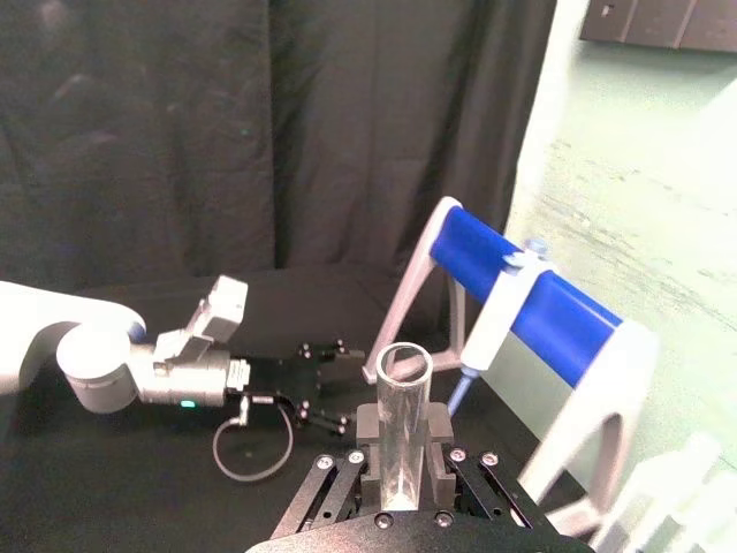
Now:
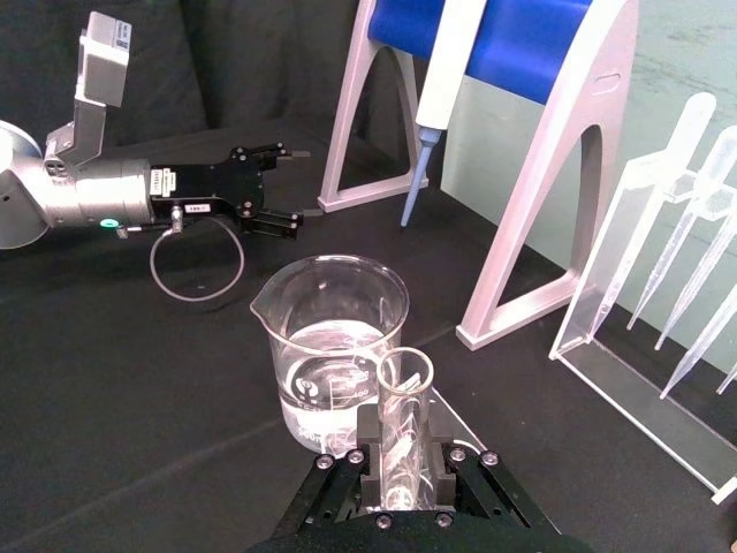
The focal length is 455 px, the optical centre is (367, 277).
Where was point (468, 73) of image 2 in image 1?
[513, 330]
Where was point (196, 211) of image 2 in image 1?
[261, 402]
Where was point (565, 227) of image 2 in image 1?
hidden
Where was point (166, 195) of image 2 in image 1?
[240, 388]
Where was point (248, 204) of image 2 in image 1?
[306, 404]
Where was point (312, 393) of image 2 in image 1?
out of view
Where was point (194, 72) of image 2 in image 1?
[272, 223]
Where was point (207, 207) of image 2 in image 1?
[271, 400]
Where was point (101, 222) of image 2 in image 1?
[182, 403]
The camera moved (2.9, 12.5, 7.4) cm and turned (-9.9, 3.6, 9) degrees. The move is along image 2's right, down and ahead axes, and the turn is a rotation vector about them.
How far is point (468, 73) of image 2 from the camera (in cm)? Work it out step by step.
Match in image 1: (513, 330)
Lens distortion: small
Corrected for the turn = (513, 330) rotated by (9.9, -3.6, -9) degrees = (482, 230)
Parallax in y = 230 - 73 = 157 px
Pixels from centre = 230 - 277 = -47 px
Depth = (focal length * move down - pixels from centre * move ahead) / parallax = (455 * 12.5 - (-47) * 7.4) / 157 = (5687.5 - (-347.8)) / 157 = 6035.3 / 157 = 38.4 cm
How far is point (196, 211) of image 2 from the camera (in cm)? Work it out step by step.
Match in image 1: (261, 402)
Lens distortion: small
Corrected for the turn = (261, 402) rotated by (9.9, -3.6, -9) degrees = (249, 339)
Parallax in y = 339 - 211 = 128 px
Pixels from centre = 339 - 277 = 62 px
Depth = (focal length * move down - pixels from centre * move ahead) / parallax = (455 * 12.5 - 62 * 7.4) / 128 = (5687.5 - 458.8) / 128 = 5228.7 / 128 = 40.8 cm
